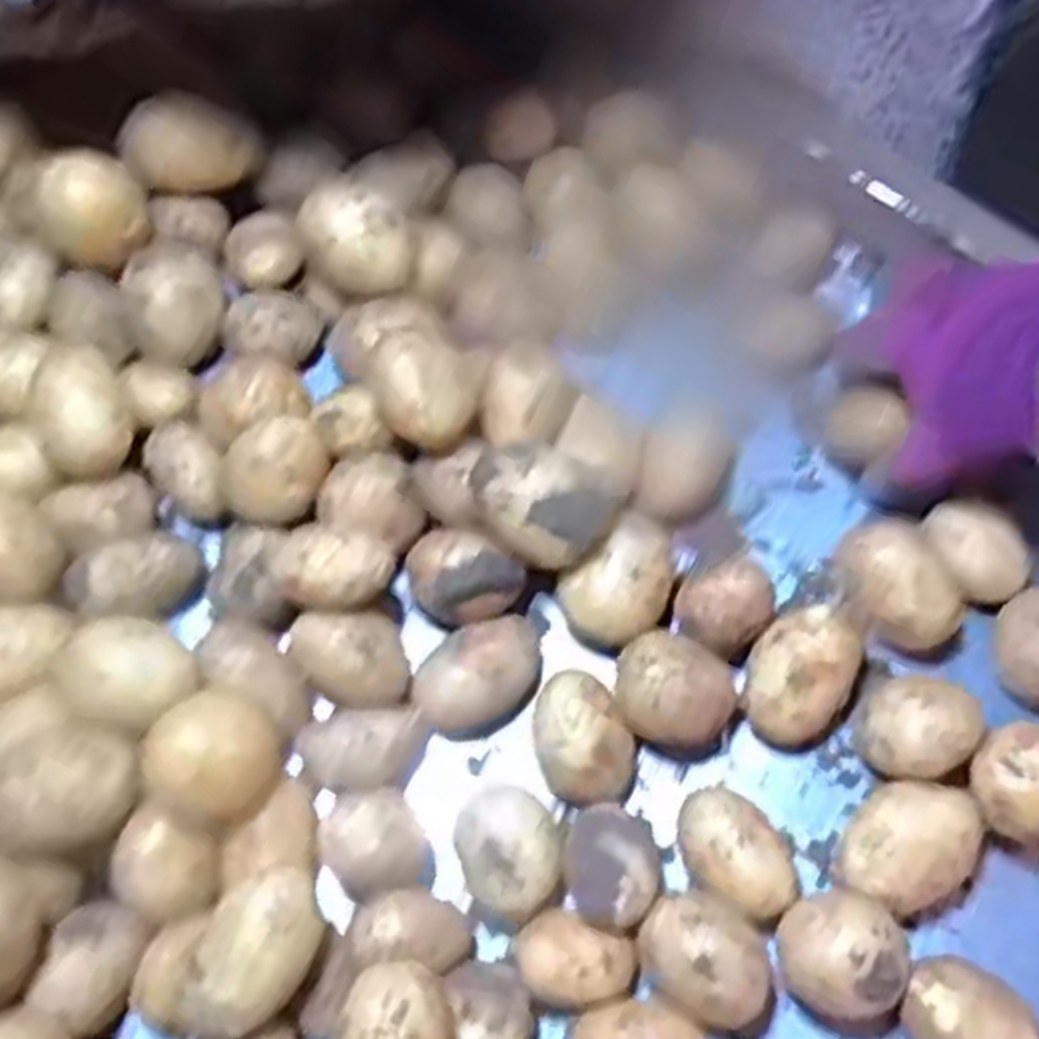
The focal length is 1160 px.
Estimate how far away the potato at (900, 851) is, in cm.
46.5
